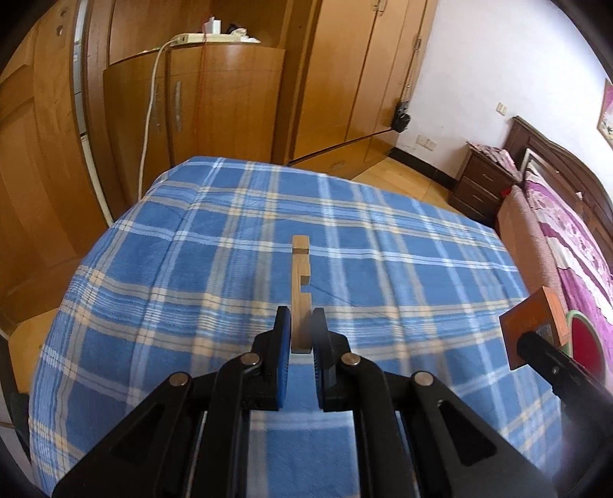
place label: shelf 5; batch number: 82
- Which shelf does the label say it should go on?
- Shelf 5
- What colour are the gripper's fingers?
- The gripper's fingers are black.
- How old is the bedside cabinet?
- Can't tell from the photo.
- Which is the closer of the two, the spot at pixel <338, 118> or the blue plaid tablecloth seen at <192, 276>?
- the blue plaid tablecloth seen at <192, 276>
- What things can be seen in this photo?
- There is a table with a checked cloth, a small thin wooden piece, black grippers, wooden cupboards, a bedside cabinet and a bed.
- What's the depth to the spot at pixel <189, 316>?
- 0.16 meters
- Determine the distance from the blue plaid tablecloth seen at <192, 276> to the spot at pixel <493, 252>.
- 0.42 meters
